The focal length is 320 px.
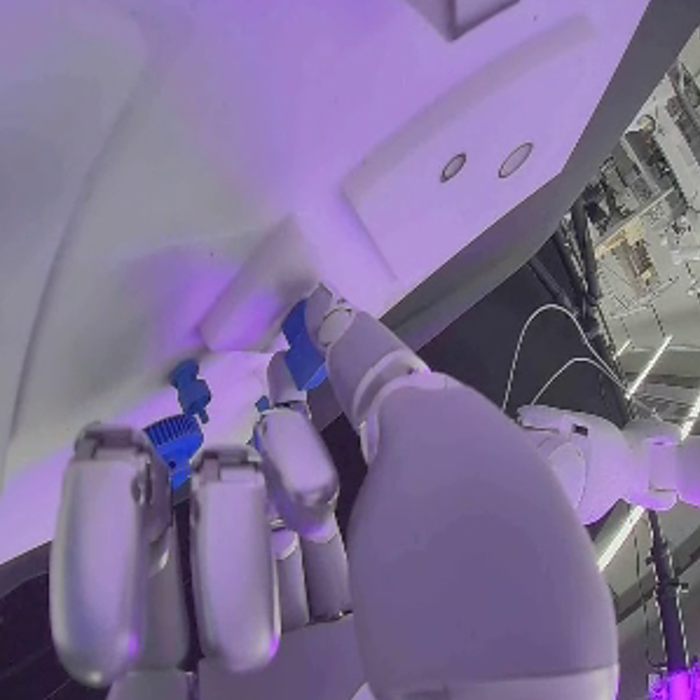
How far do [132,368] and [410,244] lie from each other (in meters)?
0.137

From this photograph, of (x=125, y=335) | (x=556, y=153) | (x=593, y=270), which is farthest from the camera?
(x=593, y=270)

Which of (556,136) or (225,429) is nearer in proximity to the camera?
(556,136)

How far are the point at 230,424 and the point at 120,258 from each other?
18.3 cm

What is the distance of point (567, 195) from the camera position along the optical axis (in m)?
0.319

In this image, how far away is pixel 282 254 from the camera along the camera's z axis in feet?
0.355

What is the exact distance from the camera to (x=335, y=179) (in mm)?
104

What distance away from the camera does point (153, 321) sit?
0.095 metres

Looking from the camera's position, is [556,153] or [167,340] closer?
[167,340]

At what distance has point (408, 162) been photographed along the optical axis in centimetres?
10.6

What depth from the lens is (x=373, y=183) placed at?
108 millimetres

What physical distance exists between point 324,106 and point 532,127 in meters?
0.113

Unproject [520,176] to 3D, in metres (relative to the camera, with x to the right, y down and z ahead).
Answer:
(0.104, -0.091, 0.174)

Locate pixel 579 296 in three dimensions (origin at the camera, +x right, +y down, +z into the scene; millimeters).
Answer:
(530, -125, 626)

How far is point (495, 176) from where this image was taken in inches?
5.96

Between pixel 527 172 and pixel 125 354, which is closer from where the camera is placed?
pixel 125 354

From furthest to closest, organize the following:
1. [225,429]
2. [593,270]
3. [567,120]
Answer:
1. [593,270]
2. [225,429]
3. [567,120]

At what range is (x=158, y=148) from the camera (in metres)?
0.057

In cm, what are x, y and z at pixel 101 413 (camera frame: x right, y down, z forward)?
(-10.1, 1.5, 10.5)

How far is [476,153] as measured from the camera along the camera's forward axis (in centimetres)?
12.3

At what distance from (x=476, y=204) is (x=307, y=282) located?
11.0cm

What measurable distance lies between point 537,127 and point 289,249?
131mm
